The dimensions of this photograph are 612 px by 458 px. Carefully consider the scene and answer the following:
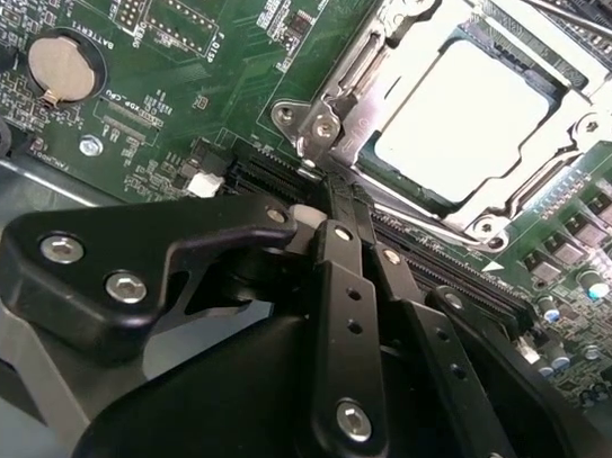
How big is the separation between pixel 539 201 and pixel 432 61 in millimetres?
69

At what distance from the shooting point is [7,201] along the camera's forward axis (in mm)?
146

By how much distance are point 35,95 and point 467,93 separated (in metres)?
0.137

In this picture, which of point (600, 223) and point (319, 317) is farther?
point (600, 223)

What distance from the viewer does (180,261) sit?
0.284 ft

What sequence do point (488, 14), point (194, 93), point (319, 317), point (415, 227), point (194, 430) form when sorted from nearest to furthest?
point (194, 430) → point (319, 317) → point (488, 14) → point (194, 93) → point (415, 227)

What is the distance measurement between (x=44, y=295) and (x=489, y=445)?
0.071m

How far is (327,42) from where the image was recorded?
0.133 metres

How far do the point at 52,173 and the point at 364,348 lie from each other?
0.137m

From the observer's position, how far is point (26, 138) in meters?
0.152

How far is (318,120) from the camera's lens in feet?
0.461

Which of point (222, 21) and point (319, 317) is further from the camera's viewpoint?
point (222, 21)

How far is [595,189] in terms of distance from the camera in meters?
0.156

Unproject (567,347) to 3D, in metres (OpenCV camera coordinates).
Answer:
(0.121, 0.055, 0.204)

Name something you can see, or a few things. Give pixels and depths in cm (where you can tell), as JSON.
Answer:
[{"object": "thin bright wire lever", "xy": [564, 10]}, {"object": "cpu", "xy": [470, 117], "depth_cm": 13.6}, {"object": "round coin battery", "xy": [65, 66], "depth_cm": 13.5}, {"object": "cover", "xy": [423, 200], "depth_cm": 16.1}]

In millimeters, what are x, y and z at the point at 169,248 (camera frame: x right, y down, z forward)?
(-25, 4, 82)

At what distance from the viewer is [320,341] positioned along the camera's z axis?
2.97 inches

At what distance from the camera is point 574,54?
0.130 meters
